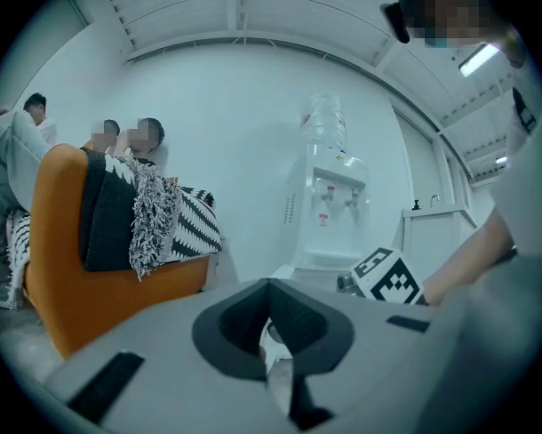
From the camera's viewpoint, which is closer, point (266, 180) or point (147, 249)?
point (147, 249)

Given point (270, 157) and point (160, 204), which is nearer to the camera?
point (160, 204)

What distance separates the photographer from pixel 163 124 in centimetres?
71.7

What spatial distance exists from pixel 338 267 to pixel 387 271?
35.1cm

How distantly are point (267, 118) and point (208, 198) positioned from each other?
2.223 ft

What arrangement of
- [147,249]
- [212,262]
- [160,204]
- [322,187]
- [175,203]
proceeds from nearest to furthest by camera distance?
[147,249] < [160,204] < [175,203] < [322,187] < [212,262]

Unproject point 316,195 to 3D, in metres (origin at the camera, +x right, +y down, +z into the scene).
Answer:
(0.167, -0.079, 0.470)

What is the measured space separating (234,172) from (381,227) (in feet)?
3.54

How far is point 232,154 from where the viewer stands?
75.1 centimetres

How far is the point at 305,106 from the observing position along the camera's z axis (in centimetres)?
60.8

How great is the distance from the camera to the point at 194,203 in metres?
0.38

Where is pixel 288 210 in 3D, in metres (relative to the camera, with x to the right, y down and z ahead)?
(0.080, -0.031, 0.612)

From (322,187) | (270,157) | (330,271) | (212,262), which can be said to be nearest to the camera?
(330,271)

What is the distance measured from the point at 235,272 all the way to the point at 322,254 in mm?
496

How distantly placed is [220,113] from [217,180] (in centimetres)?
53.2

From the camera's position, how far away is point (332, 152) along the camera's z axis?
1.516 ft

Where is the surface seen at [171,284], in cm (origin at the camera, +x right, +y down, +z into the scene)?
(-29.2, 19.9, 31.7)

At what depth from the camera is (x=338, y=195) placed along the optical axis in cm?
48.7

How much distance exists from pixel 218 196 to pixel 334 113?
76.4cm

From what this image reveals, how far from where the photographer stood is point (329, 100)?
1.796 feet

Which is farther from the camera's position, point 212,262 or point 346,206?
point 212,262

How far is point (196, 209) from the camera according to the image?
0.39 m

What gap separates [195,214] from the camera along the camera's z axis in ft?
1.21
